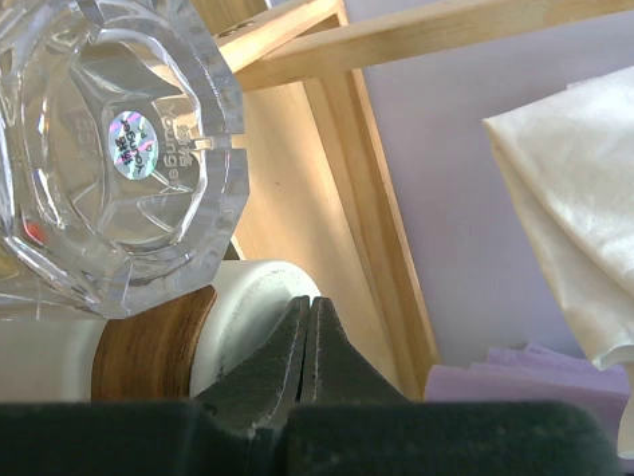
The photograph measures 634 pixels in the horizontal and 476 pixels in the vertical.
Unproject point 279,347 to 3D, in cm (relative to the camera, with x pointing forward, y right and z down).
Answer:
(10.4, -0.7, 2.2)

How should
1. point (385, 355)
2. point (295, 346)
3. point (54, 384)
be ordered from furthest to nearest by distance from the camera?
point (385, 355) > point (54, 384) > point (295, 346)

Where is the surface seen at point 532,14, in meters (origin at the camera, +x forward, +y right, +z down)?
(0.232, 0.097, -0.101)

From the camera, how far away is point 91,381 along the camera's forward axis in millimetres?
130

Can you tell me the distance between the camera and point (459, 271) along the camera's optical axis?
0.51 m

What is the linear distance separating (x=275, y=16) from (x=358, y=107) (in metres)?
0.12

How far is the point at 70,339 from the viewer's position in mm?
131

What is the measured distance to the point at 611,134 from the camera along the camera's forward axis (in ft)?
1.02

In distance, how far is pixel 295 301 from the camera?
0.14m

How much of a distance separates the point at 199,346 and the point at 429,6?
236mm

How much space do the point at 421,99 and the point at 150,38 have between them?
355mm

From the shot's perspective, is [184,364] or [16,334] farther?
[16,334]

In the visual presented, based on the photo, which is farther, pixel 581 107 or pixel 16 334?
pixel 581 107

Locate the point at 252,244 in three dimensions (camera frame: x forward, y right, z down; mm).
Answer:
(359, -43, 5)

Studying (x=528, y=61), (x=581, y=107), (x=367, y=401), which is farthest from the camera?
(x=528, y=61)

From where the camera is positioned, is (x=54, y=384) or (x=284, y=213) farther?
(x=284, y=213)

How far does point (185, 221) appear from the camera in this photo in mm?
114

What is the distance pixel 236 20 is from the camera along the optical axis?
36.8cm

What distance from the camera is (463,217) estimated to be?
475mm

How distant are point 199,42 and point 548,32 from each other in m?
0.34

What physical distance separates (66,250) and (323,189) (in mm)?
365

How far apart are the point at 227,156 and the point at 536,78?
1.121ft

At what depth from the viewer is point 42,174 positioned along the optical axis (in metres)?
0.09
